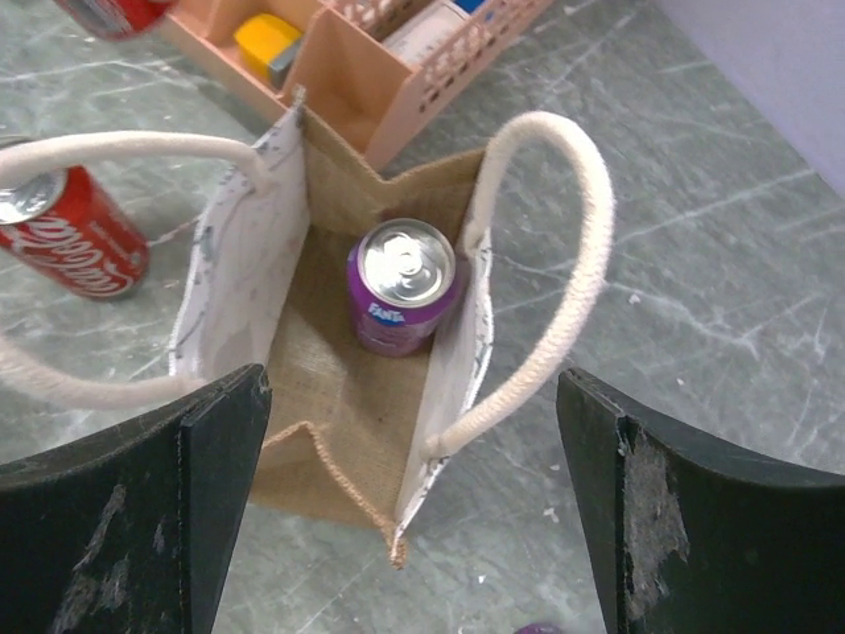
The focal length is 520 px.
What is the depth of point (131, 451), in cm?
8.1
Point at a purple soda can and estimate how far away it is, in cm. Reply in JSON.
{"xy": [400, 267], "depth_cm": 29.1}
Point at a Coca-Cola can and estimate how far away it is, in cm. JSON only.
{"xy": [62, 225], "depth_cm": 28.4}
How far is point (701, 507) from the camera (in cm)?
7.4
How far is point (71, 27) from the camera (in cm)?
43.4
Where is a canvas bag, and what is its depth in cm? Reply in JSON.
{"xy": [365, 429], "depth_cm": 37.3}
